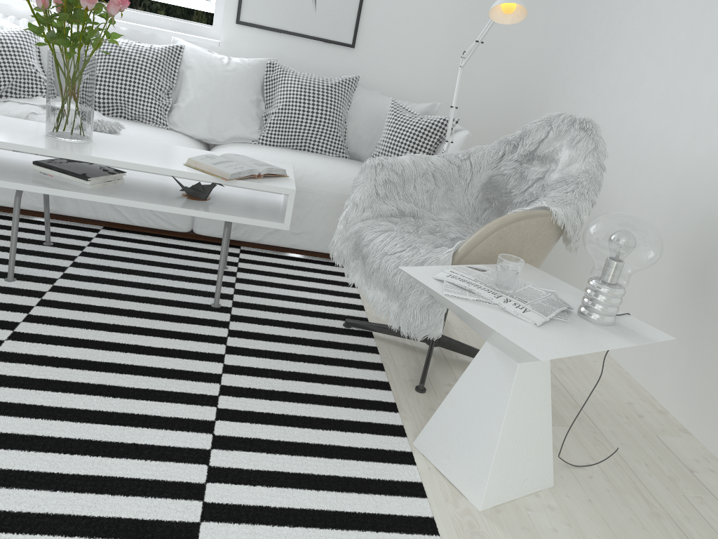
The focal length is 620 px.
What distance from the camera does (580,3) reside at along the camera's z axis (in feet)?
11.4

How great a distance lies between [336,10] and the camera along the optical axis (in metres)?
3.73

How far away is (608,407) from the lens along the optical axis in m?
2.28

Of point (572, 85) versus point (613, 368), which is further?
point (572, 85)

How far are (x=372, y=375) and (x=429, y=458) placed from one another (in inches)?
18.1

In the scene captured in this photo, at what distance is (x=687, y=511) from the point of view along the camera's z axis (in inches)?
69.7

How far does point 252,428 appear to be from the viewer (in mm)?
1732

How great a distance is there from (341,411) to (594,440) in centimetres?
85

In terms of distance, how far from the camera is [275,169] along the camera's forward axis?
7.88ft

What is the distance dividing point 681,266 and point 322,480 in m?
1.65

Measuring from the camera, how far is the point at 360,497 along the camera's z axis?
1.55 m

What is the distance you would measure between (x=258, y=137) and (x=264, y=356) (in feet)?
5.24

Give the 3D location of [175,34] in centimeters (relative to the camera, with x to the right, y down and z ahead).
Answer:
(-106, -136, 360)

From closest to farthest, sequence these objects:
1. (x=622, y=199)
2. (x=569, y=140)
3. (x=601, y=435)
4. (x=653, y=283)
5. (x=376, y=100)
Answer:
(x=601, y=435)
(x=569, y=140)
(x=653, y=283)
(x=622, y=199)
(x=376, y=100)

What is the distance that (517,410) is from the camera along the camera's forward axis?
63.3 inches

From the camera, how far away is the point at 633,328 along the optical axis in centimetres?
157

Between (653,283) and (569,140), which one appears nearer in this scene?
(569,140)

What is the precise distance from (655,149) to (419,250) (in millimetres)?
1310

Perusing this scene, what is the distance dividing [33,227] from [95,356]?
1219 mm

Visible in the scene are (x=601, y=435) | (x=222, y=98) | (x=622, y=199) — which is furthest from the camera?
(x=222, y=98)

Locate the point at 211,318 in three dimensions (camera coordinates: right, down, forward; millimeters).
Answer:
(-551, 182, 2320)

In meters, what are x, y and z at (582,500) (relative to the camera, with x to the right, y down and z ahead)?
(0.62, 0.64, 1.73)

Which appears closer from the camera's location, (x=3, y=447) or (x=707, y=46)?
(x=3, y=447)
